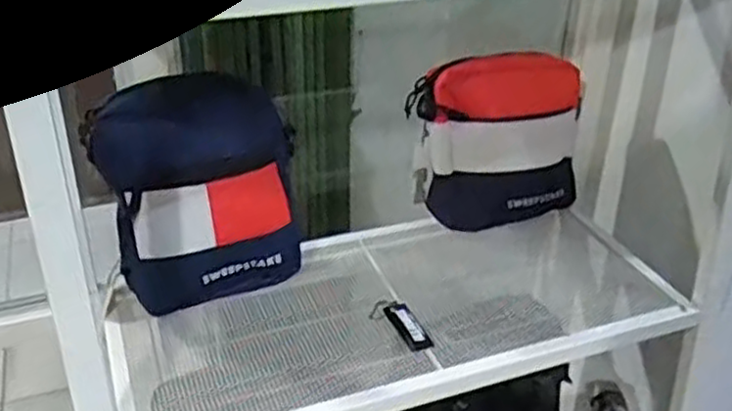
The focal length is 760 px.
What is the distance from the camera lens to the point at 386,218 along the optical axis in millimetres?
1344

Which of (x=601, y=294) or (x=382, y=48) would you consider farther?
(x=382, y=48)

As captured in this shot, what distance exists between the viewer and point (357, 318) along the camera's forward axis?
838 mm

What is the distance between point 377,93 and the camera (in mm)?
1239

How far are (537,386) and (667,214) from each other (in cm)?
24.8

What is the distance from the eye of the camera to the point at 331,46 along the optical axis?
1169mm

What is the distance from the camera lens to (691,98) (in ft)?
2.544

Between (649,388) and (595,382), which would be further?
(595,382)

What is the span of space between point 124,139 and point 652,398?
2.255 ft

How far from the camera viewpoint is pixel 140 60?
2.344 ft

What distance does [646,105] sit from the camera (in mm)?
839

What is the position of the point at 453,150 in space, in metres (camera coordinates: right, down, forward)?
(0.093, -0.058, 0.804)

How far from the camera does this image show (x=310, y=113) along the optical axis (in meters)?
1.213

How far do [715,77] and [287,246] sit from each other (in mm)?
445

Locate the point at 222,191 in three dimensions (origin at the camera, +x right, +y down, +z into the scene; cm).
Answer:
(-12.9, -1.3, 68.2)

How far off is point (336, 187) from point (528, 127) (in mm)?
549

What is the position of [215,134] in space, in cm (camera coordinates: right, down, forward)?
(-13.7, -6.5, 69.4)

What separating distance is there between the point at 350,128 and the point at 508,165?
542mm

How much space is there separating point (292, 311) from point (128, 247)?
241mm

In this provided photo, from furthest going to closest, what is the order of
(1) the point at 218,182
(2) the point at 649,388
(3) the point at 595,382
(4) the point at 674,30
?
(3) the point at 595,382 > (2) the point at 649,388 > (4) the point at 674,30 > (1) the point at 218,182

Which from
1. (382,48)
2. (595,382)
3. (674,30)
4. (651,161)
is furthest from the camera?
(382,48)

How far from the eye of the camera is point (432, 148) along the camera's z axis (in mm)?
828

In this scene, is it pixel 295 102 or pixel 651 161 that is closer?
pixel 651 161
